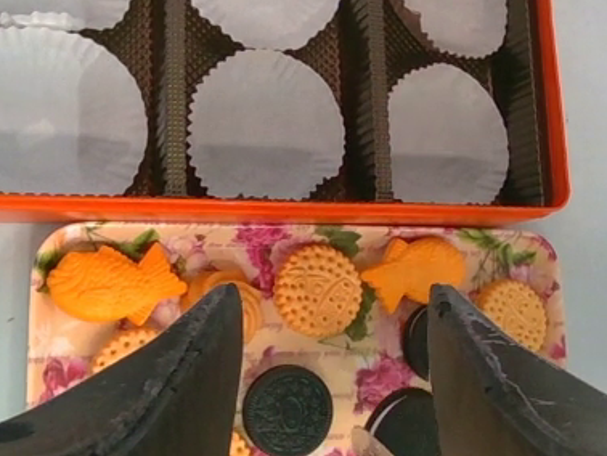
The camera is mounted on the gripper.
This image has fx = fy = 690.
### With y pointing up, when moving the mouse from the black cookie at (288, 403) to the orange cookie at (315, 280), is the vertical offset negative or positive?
Positive

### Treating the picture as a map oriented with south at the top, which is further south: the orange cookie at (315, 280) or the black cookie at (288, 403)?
The orange cookie

